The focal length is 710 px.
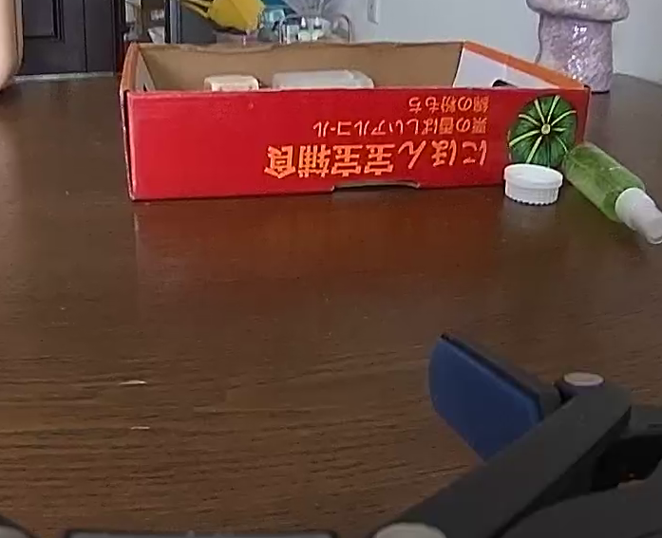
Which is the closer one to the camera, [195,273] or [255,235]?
[195,273]

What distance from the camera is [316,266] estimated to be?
1.201 feet

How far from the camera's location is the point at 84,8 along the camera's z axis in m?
4.454

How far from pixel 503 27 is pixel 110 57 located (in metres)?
3.885

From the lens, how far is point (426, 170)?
47.1 centimetres

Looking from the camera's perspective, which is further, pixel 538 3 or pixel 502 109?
pixel 538 3

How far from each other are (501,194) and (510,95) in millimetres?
67

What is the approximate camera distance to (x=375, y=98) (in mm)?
439

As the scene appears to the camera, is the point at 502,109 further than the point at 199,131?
Yes

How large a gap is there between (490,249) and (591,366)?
12.2cm

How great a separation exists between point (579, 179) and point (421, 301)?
18.9 centimetres

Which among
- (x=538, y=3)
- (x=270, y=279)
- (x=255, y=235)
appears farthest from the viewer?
(x=538, y=3)

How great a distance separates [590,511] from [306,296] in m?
0.268

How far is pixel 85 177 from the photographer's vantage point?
0.470m

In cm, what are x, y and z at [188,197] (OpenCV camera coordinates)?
(-8.9, -4.4, 43.9)

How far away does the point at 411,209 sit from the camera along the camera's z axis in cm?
44.2

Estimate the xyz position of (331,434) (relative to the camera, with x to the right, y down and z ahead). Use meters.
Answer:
(0.001, 0.058, 0.244)

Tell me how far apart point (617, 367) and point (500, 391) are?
7.57 inches

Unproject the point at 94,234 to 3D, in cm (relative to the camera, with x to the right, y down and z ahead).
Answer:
(-13.2, -1.8, 38.4)

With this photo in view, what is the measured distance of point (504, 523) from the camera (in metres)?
0.071

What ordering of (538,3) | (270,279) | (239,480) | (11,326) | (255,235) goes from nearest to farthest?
(239,480), (11,326), (270,279), (255,235), (538,3)

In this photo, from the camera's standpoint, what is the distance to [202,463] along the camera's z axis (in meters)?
0.224

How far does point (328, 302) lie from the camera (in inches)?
13.00
